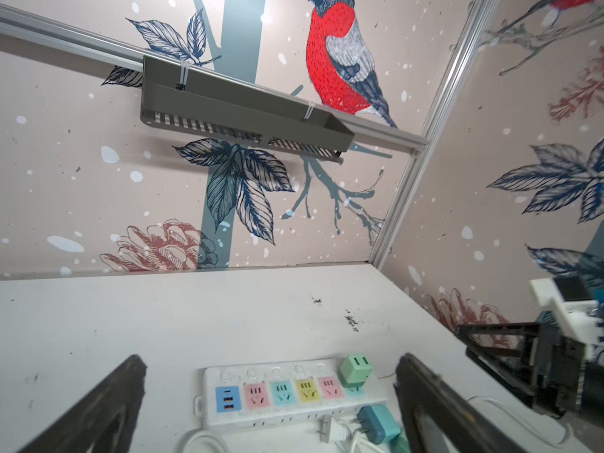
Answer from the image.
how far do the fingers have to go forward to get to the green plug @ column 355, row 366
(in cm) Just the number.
20
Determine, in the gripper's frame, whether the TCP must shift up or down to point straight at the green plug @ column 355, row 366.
down
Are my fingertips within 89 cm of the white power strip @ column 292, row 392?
Yep
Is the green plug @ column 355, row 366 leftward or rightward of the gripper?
right
